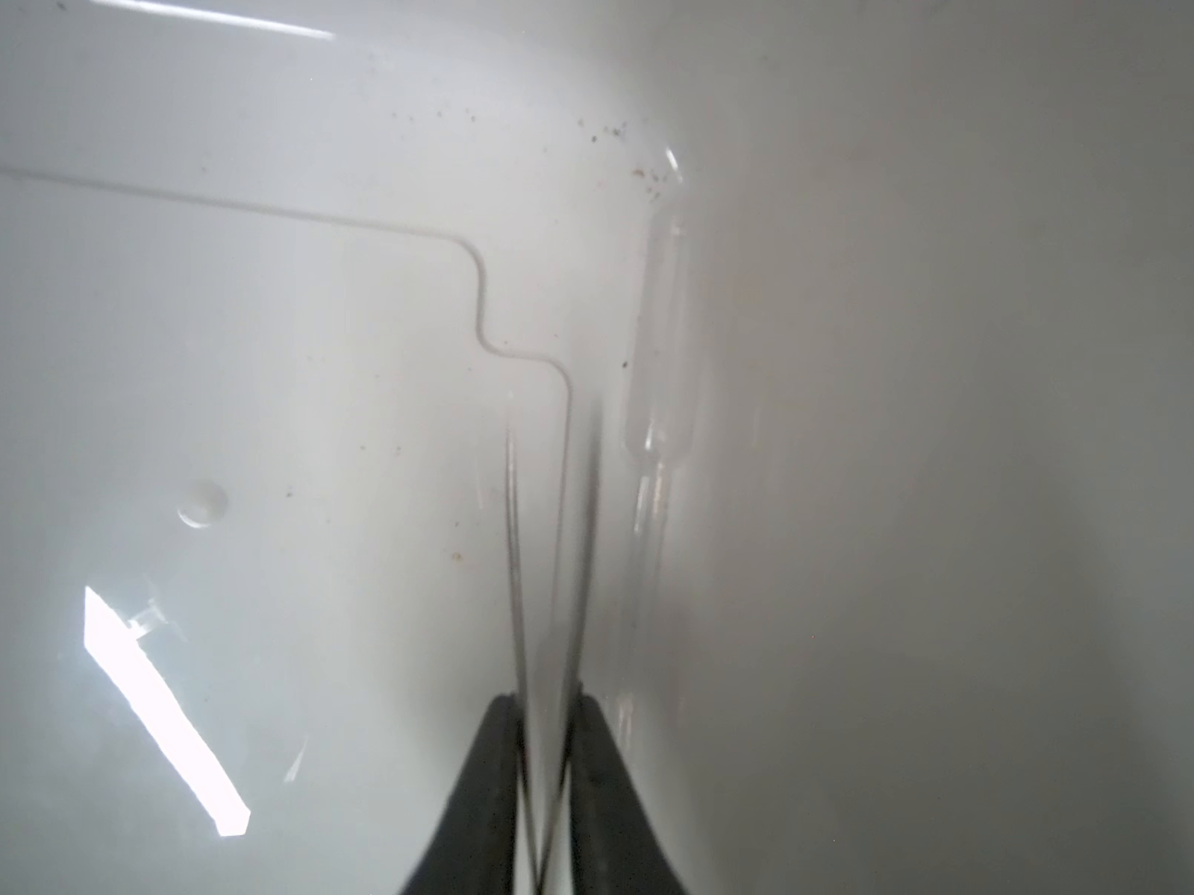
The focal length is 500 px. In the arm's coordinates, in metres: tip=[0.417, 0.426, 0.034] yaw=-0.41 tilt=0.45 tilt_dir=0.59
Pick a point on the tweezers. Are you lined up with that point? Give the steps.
Tweezers: at (514, 543)
Spot straight below the gripper: (519, 671)
Error right in the picture ≈ 0.001 m
Error up in the picture ≈ 0.026 m
Picture right, in the arm's axes = (cos(yaw), sin(yaw)) = (cos(-0.41), sin(-0.41)) = (0.917, -0.399)
Picture up, in the arm's axes = (-sin(yaw), cos(yaw)) = (0.399, 0.917)
Move = error right × picture right + error up × picture up = 0.001 × (0.917, -0.399) + 0.026 × (0.399, 0.917) = (0.011, 0.023) m
Goal = tip + move = (0.417, 0.426) + (0.011, 0.023) = (0.428, 0.449) m
Distance to move = √(0.011² + 0.023²) = 0.025 m
Lined up (within 0.02 m)? 0.025 ≥ 0.02, so no
